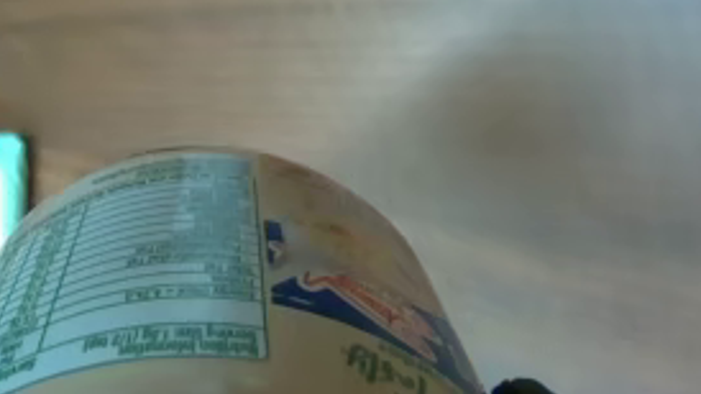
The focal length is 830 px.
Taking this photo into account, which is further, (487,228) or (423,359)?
(487,228)

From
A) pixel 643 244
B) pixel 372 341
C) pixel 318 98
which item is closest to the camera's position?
pixel 372 341

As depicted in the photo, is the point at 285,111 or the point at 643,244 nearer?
the point at 643,244

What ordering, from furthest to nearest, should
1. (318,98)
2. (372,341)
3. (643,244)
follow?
(318,98)
(643,244)
(372,341)

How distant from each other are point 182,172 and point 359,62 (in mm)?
249

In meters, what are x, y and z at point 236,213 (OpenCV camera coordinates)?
(-0.013, 0.002, 0.095)

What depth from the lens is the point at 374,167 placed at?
35.0 centimetres

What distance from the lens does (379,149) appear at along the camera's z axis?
348 mm

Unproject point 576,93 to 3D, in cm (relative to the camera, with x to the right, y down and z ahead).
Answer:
(8.3, -4.0, 32.6)

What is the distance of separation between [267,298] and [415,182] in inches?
10.56

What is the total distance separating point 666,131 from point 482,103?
6.6 centimetres

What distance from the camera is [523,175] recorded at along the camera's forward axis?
336 millimetres

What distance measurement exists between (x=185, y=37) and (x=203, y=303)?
30.0 centimetres

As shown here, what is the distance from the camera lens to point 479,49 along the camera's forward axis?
33.2cm

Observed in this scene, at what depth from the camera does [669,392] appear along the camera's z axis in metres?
0.336

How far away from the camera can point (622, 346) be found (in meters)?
0.338

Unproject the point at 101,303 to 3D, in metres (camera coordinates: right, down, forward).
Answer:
(-0.024, 0.010, 0.079)

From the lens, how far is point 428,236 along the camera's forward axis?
0.349m

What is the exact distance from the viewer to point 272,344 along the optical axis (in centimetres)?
7.6

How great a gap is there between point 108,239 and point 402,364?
0.034m

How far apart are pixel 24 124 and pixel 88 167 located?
42 millimetres

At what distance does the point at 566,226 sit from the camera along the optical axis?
0.336 metres
